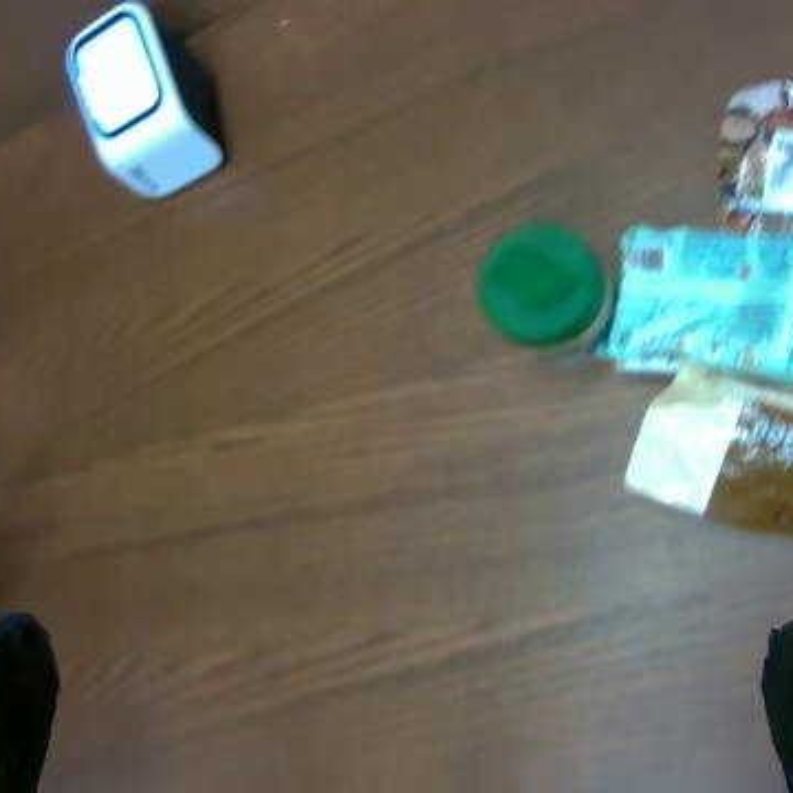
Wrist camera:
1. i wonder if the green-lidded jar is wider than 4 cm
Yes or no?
yes
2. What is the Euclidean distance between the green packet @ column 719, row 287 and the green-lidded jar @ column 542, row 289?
Roughly 8.8 cm in a straight line.
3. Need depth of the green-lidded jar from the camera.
The depth is 37.6 cm.
